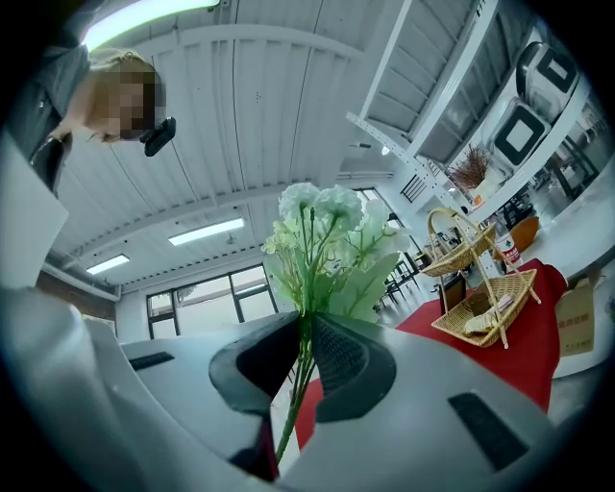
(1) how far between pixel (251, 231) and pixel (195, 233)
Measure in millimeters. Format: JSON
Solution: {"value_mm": 1262}
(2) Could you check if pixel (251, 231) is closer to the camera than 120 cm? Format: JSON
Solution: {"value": false}
